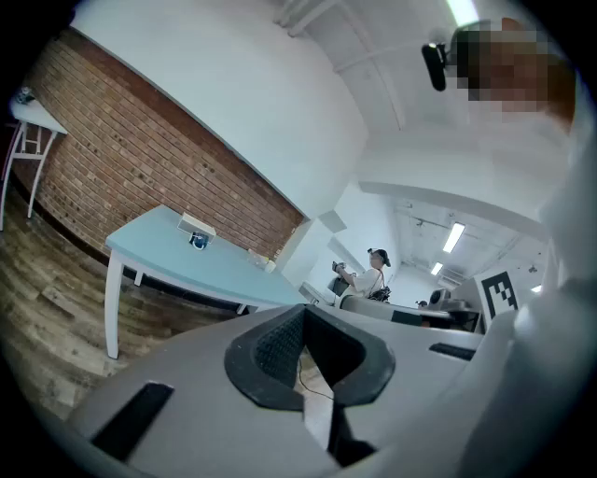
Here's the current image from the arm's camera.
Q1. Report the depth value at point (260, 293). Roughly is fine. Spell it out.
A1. Seventy centimetres

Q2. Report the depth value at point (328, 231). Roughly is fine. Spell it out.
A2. One hundred seventy-three centimetres

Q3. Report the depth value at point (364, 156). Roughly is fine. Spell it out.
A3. One hundred sixty-eight centimetres

